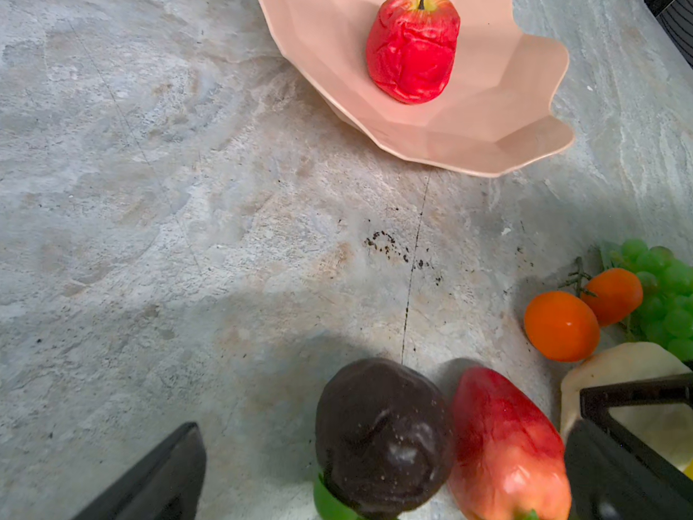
- Does nudging the dark brown fruit seen at (x=382, y=440) toward the left edge of the picture mean closing in on the red strawberry seen at (x=506, y=451) sideways?
= no
- If the red strawberry seen at (x=506, y=451) and the wrinkled red apple were slid sideways until both sat on one line of sight from the camera, which would be hidden behind the other, the wrinkled red apple or the red strawberry seen at (x=506, y=451)?
= the wrinkled red apple
- Suppose someone at the camera is told the dark brown fruit seen at (x=382, y=440) is leftward of the red strawberry seen at (x=506, y=451). Were they told the truth?
= yes
- With two side-by-side cameras at this spot, which would have the bigger pixel offset between views: the dark brown fruit seen at (x=382, y=440) or the wrinkled red apple?
= the dark brown fruit
- If rows were numbered upward starting from the bottom edge, which of the red strawberry seen at (x=506, y=451) or the wrinkled red apple would be in a higher-numbered row?
= the wrinkled red apple
